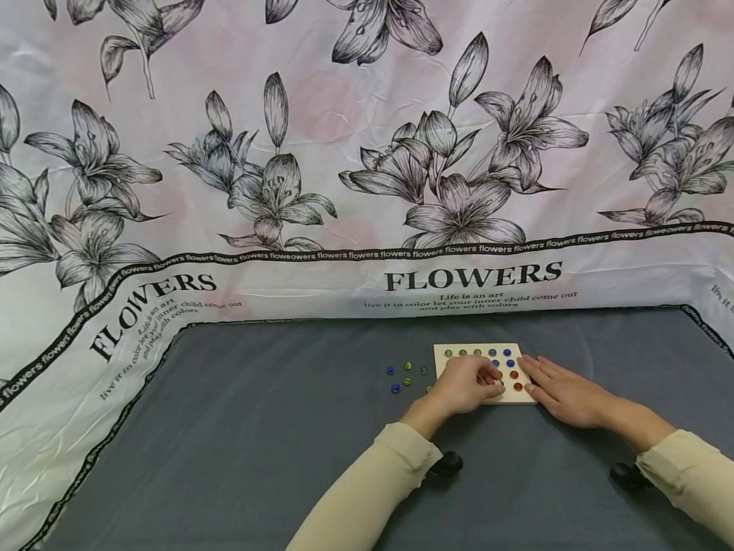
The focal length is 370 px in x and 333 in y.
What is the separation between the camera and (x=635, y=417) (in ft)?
1.428

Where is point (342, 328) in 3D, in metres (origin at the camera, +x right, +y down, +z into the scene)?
(-0.050, 0.120, 0.754)

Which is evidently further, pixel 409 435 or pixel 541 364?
pixel 541 364

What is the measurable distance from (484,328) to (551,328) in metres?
0.124

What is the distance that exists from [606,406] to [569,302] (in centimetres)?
25.9

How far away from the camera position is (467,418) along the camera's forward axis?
560mm

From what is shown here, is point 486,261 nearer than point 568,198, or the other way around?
point 568,198

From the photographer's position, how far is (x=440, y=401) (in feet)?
1.556

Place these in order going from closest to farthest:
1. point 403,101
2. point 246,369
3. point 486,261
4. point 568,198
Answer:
point 403,101
point 568,198
point 486,261
point 246,369

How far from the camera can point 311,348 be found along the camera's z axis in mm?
723

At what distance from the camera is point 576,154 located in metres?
0.515

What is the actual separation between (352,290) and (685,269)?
0.600 metres

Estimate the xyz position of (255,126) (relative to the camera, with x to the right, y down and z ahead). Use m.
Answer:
(-0.154, -0.228, 0.521)

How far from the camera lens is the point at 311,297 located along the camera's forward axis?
70.1cm

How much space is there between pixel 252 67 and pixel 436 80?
0.237 meters

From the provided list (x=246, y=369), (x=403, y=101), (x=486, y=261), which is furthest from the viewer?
(x=246, y=369)

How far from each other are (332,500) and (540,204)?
515mm

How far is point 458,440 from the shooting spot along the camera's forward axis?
0.534 meters

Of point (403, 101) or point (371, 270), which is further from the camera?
point (371, 270)

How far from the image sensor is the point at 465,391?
493mm

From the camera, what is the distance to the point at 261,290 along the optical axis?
70.6 centimetres

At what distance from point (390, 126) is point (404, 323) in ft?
1.364

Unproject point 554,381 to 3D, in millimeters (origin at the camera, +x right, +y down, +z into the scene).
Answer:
(281, 176, 547)
